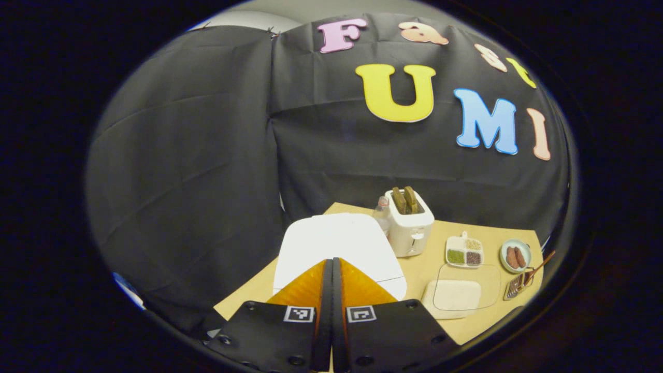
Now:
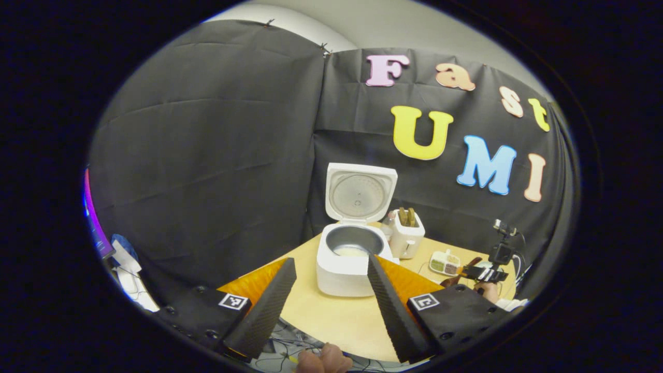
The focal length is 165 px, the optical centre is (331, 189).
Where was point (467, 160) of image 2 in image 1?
[464, 117]
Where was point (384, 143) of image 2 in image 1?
[355, 111]
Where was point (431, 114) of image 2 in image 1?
[406, 68]
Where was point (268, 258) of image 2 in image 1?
[253, 271]
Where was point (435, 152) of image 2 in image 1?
[423, 110]
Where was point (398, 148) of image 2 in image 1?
[374, 113]
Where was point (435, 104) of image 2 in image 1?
[409, 59]
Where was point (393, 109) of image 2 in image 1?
[358, 69]
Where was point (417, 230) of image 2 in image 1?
[422, 216]
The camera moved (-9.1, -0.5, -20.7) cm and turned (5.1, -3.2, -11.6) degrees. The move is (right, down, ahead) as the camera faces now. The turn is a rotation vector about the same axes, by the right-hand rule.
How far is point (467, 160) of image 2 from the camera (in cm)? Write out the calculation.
Match in image 1: (464, 117)
Lens distortion: too large to triangulate
Depth by eye: about 66.7 cm
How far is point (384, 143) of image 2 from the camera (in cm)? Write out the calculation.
Match in image 1: (355, 111)
Lens distortion: too large to triangulate
Depth by eye: about 92.8 cm
